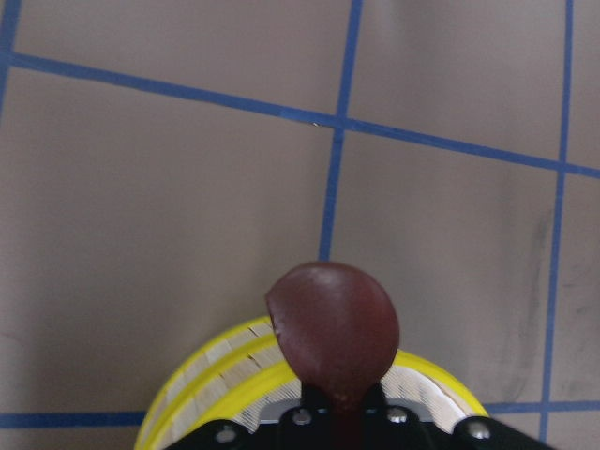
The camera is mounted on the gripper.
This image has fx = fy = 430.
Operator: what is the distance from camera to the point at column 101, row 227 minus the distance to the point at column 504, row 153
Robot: Around -11.0 centimetres.
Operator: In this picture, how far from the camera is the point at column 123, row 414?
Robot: Around 29.9 centimetres.
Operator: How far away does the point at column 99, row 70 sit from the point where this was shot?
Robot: Around 30.5 centimetres.
